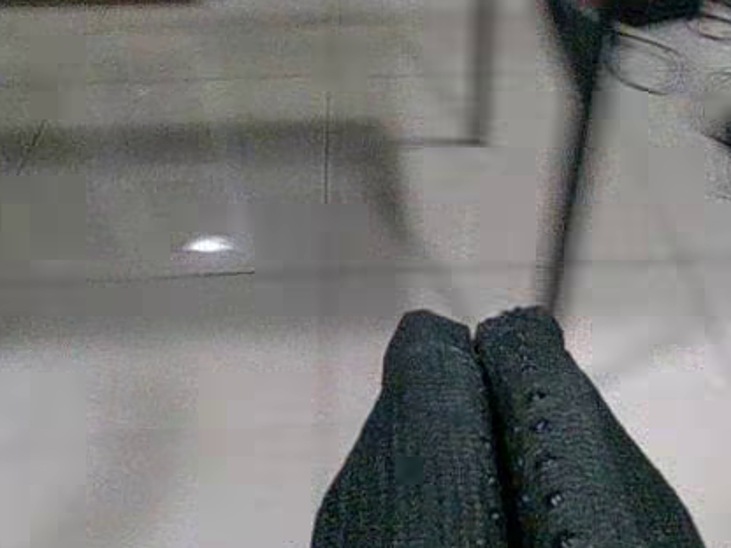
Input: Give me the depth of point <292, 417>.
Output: 36.3 in.
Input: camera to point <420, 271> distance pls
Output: 42.2 in.
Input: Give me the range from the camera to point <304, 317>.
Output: 40.3 in.
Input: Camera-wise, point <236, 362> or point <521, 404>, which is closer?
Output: Point <521, 404>.
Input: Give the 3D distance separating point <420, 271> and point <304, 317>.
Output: 7.4 in.
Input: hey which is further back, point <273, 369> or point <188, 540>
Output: Point <273, 369>.
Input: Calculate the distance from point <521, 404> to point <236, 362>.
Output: 36.6 in.
